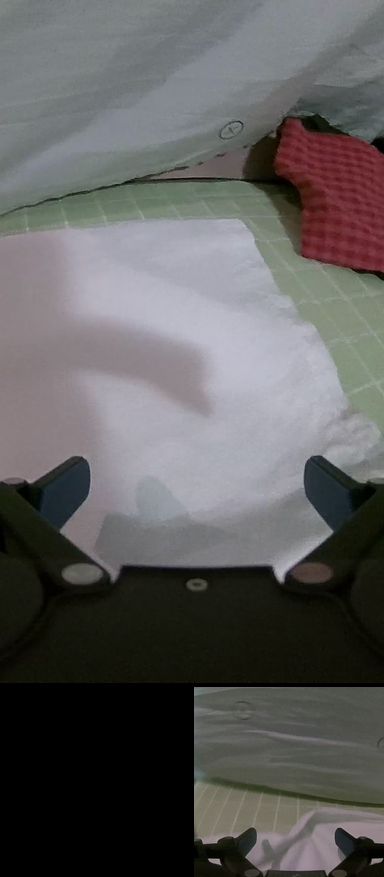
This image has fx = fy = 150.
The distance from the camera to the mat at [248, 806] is 27.8 cm.
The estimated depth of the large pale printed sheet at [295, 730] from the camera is 18.9 cm.
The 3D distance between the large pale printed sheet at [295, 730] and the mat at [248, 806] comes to 17.1 cm.
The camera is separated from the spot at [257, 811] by 26.9 cm.
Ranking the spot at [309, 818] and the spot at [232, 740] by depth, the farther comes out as the spot at [309, 818].
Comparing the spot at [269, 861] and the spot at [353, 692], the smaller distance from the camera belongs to the spot at [353, 692].
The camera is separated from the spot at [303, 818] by 25.6 cm.
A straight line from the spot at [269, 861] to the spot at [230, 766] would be 18.5 cm long.
